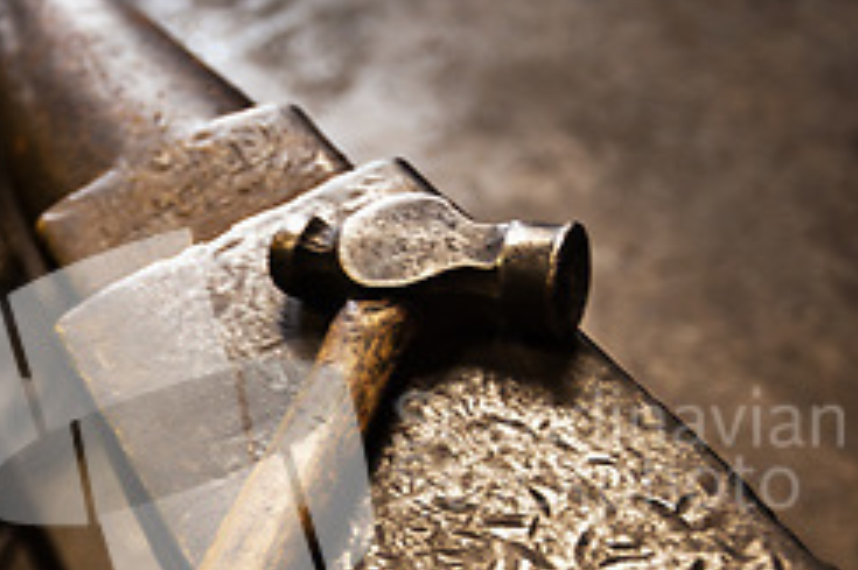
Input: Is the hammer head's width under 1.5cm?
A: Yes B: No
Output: B
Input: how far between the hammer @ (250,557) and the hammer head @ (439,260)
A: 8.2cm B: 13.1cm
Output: B
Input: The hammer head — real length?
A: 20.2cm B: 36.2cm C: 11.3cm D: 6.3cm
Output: C
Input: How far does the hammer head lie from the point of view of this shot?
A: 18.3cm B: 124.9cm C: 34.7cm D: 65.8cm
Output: D
